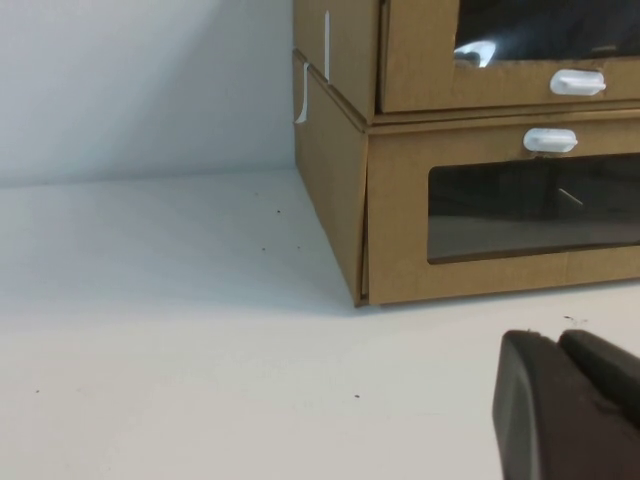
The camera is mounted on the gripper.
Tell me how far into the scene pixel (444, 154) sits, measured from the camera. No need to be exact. 43cm
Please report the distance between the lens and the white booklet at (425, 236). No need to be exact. No white booklet in view, so I can't say.
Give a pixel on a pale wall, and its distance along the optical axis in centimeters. (141, 81), 71cm
